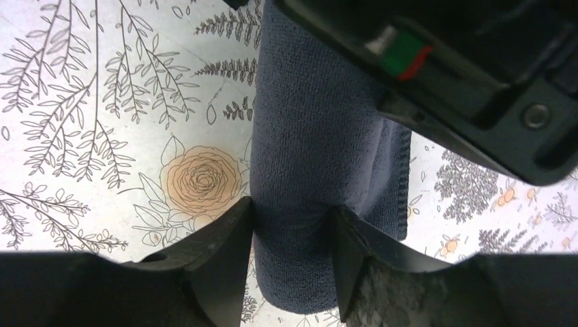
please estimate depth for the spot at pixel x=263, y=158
125 millimetres.
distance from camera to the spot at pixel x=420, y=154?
190 millimetres.
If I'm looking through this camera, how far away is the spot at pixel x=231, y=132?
150 millimetres.
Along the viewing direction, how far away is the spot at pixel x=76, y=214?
141 millimetres.
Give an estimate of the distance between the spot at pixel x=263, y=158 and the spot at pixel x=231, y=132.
34 millimetres.
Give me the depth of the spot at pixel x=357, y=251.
80 millimetres.
